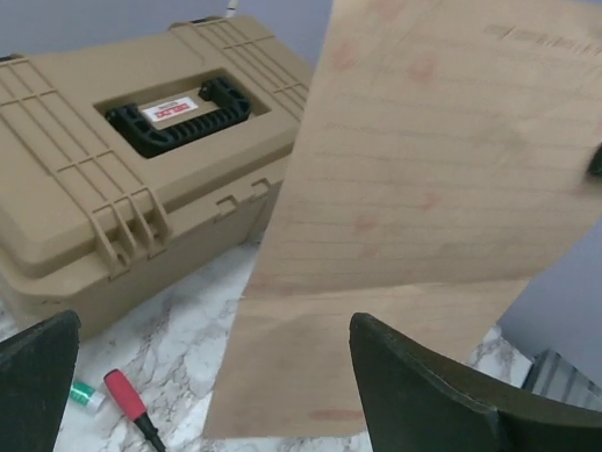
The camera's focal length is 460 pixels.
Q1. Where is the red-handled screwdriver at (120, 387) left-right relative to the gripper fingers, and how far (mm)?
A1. Left 111 millimetres.

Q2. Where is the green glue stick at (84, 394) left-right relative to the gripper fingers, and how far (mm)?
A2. Left 145 millimetres.

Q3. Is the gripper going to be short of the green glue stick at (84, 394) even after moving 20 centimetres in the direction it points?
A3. No.

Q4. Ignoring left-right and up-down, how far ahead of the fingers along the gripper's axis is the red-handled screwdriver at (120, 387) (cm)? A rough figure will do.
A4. 12 centimetres.

